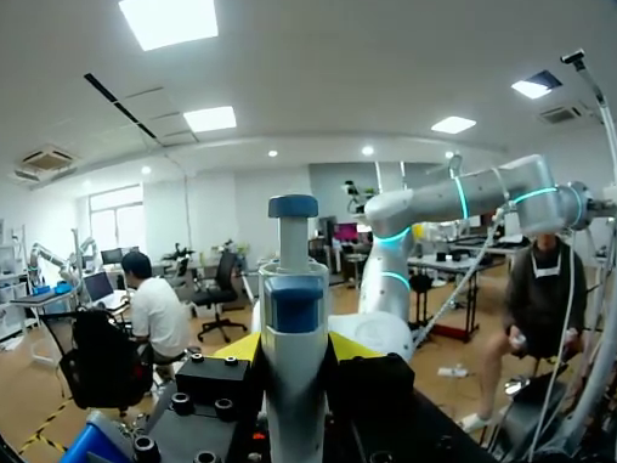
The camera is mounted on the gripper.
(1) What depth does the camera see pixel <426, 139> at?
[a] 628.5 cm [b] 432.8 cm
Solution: b
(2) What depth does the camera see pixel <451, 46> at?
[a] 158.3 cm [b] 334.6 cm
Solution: a
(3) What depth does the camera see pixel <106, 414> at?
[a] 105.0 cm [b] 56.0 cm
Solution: a
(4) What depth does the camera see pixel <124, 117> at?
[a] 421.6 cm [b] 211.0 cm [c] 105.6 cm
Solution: b
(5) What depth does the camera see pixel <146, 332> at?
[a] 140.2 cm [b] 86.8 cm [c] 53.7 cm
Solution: a
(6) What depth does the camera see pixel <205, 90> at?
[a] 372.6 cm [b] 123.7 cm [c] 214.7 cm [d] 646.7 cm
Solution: c
